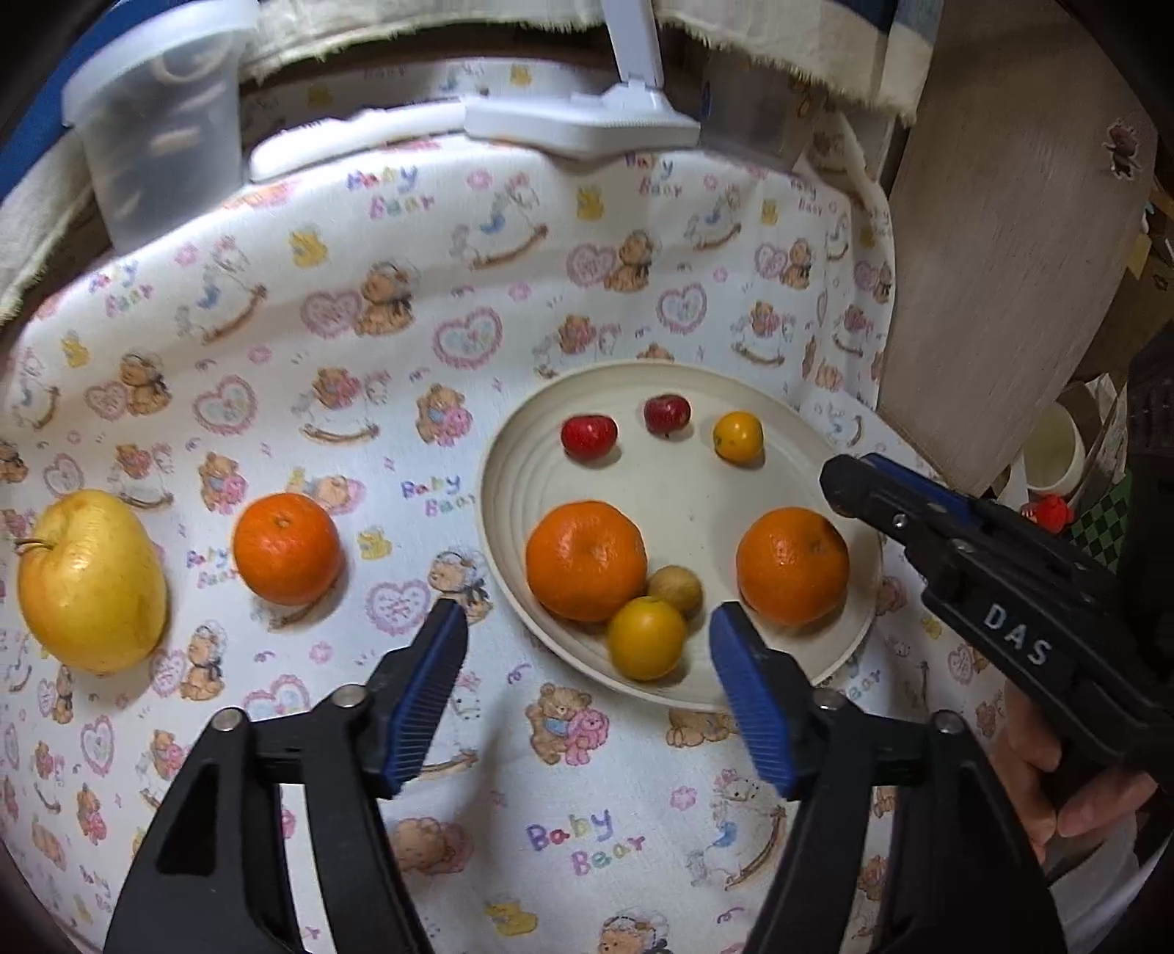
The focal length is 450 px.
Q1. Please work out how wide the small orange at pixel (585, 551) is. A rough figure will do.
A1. 4 cm

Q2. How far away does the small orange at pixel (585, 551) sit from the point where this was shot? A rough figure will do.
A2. 16 cm

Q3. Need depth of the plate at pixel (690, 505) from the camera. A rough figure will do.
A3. 22 cm

